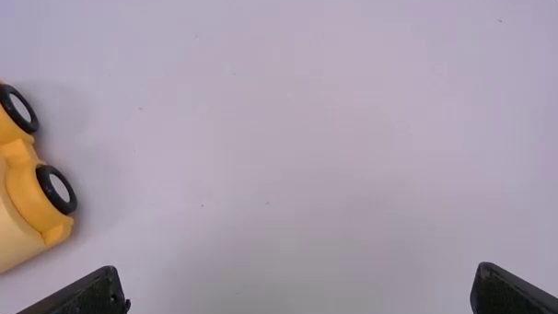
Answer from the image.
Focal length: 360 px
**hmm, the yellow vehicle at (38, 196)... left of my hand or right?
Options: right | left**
left

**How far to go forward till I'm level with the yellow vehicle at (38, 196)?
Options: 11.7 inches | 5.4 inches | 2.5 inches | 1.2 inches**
2.5 inches

